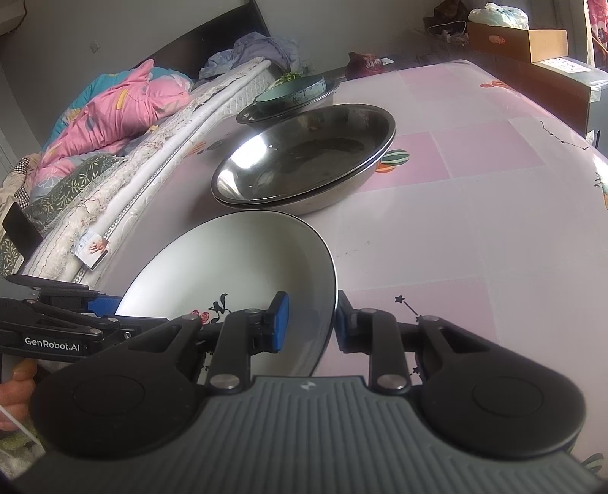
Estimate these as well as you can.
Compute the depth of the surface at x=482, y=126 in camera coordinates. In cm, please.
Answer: 26 cm.
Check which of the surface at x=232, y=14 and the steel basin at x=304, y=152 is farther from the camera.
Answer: The surface at x=232, y=14.
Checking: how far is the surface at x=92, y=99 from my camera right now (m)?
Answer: 0.69 m.
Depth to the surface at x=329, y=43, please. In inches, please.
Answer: 62 in.
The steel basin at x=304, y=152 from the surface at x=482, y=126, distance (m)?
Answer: 0.21 m.
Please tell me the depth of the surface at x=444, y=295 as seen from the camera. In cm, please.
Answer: 15 cm.
